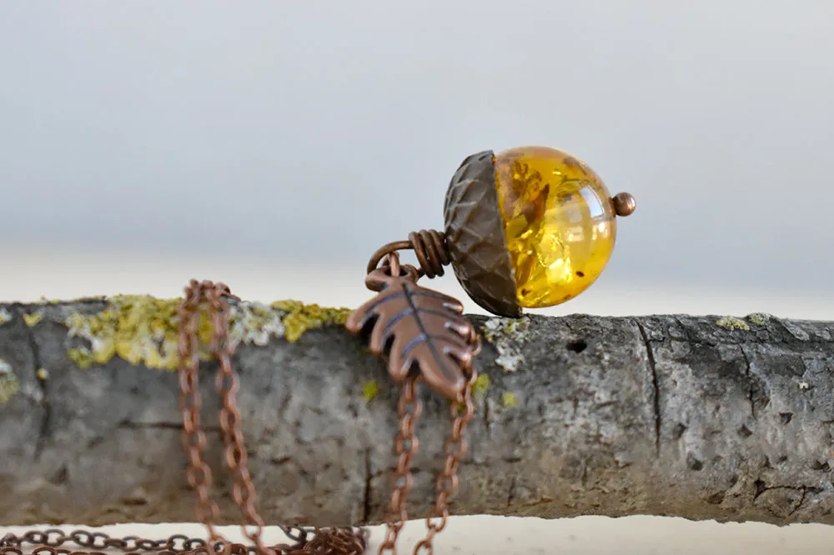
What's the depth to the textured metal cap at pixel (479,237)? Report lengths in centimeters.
about 10.1 cm

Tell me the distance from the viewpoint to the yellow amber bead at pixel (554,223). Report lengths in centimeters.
about 10.2 cm

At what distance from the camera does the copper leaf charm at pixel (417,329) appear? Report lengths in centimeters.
about 9.3 cm

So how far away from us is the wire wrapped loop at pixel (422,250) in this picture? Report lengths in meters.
about 0.105 m

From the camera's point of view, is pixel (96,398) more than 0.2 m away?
no

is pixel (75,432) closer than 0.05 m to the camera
no

